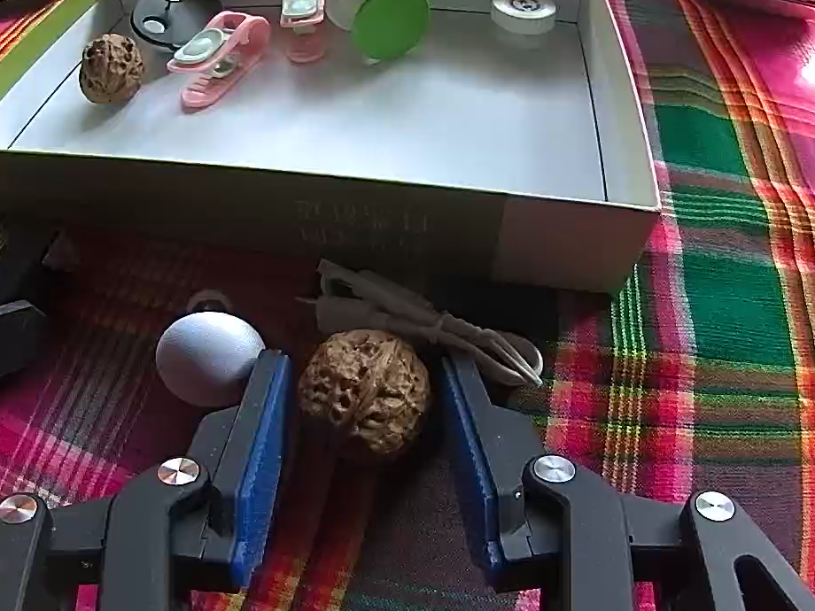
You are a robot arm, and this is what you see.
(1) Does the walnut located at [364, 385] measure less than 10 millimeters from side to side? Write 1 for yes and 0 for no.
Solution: 0
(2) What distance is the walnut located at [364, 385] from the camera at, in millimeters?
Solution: About 107 millimeters from the camera.
